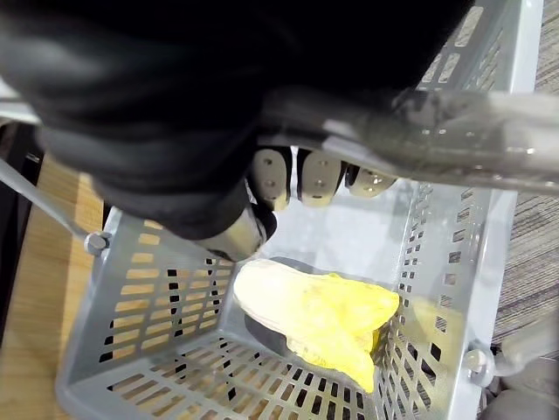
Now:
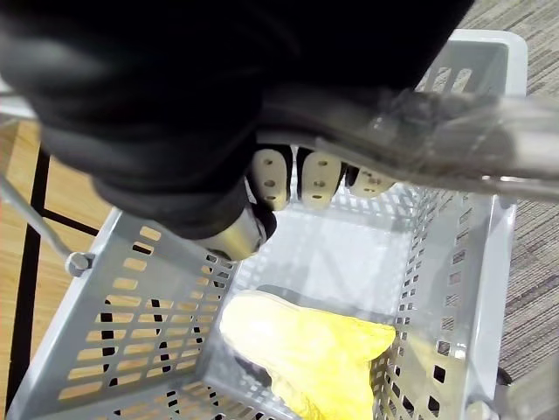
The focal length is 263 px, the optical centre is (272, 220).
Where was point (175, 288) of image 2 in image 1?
hidden
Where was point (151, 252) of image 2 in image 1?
hidden
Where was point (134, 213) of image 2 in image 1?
on the gripper
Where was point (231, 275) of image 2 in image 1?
hidden
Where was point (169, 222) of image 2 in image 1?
on the gripper
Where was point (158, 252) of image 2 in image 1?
hidden
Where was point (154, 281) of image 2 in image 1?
hidden
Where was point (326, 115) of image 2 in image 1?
on the gripper
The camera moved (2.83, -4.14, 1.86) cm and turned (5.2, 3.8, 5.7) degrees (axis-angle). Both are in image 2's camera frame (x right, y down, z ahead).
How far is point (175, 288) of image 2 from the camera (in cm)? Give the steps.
In image 1: hidden, so can't triangulate
Depth by eye ≈ 27.5 cm
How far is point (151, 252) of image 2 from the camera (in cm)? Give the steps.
In image 1: hidden, so can't triangulate
Depth by eye ≈ 24.1 cm
